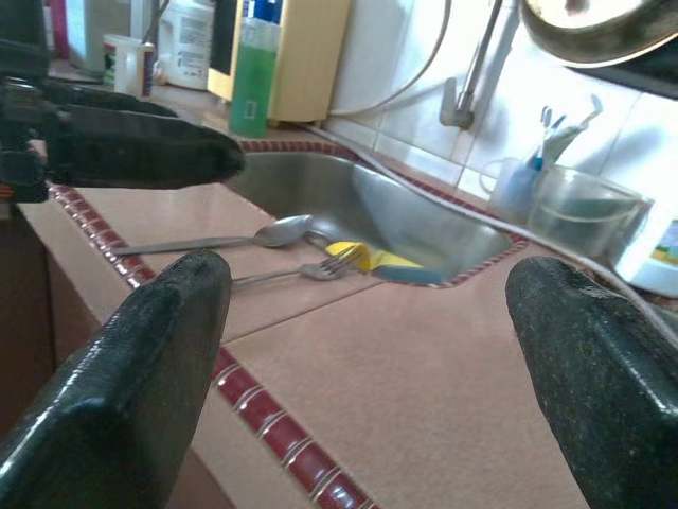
fork position in the image ... <327, 269>
the point at <602, 351> ↔ the point at <119, 87> distance ... 32 inches
the point at <283, 330> depth from viewpoint ... 11 inches
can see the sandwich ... false
